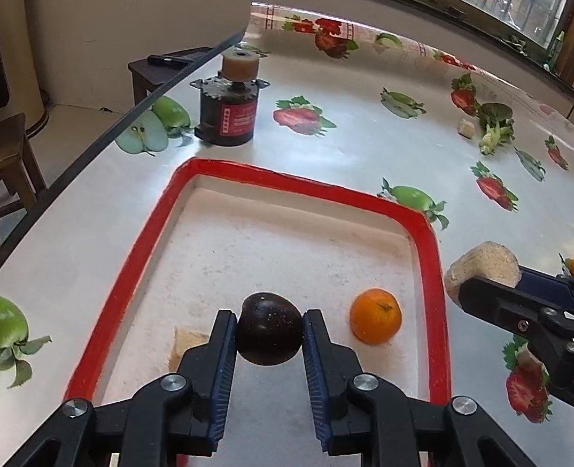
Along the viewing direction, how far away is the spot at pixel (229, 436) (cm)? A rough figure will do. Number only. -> 16
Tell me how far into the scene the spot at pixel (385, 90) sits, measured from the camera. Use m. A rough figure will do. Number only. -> 0.49
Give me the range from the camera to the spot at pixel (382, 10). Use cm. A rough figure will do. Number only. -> 102
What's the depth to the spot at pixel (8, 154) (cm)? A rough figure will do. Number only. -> 65
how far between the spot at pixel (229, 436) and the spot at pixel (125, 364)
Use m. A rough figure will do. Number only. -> 0.07
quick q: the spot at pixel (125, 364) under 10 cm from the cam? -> no
